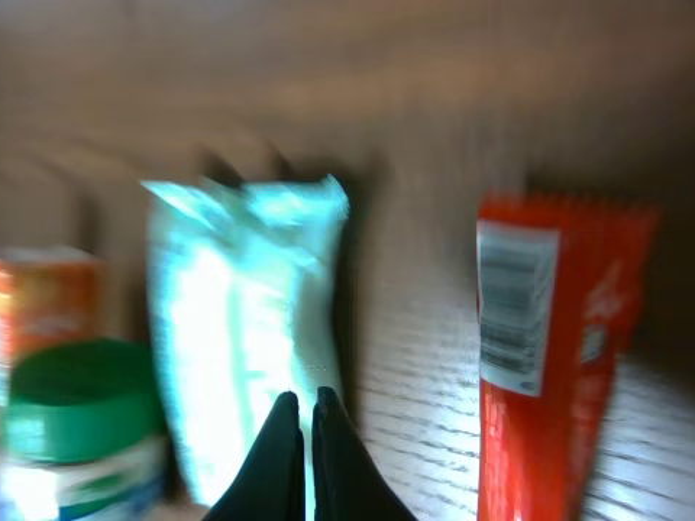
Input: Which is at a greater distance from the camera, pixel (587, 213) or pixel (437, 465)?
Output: pixel (437, 465)
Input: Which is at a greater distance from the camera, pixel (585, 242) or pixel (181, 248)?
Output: pixel (181, 248)
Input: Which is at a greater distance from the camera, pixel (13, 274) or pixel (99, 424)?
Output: pixel (13, 274)
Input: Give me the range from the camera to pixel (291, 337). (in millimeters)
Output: 123 mm
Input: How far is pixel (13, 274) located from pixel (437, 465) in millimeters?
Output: 199 mm
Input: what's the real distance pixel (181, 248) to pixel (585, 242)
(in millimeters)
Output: 113 mm
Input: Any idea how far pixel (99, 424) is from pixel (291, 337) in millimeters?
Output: 97 mm
